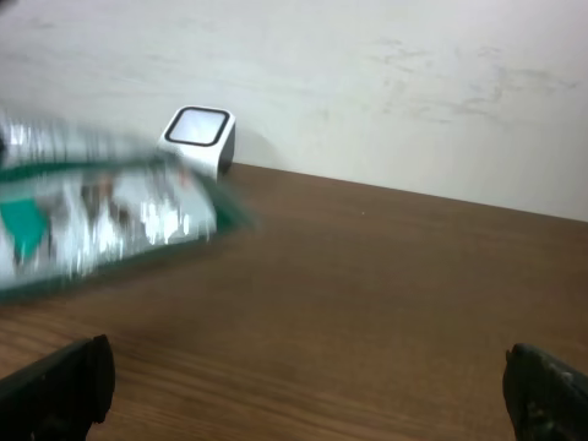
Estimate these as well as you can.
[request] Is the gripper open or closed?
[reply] Open
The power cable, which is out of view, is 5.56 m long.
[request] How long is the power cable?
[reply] The power cable is 5.56 m long.
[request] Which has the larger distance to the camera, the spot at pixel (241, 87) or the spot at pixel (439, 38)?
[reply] The spot at pixel (241, 87)
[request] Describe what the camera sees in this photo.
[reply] A dark brown wooden surface meets a pale, marked wall. A blurry, shiny package in green and white comes in from the left, partly covering a small white and silver device with a dark-framed square on it. Two black gripper fingers show at the lower corners.
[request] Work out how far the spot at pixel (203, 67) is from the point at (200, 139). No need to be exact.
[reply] Approx. 14 cm
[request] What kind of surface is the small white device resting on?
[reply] A dark brown wooden surface
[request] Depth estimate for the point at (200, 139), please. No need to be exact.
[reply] Approx. 54 cm
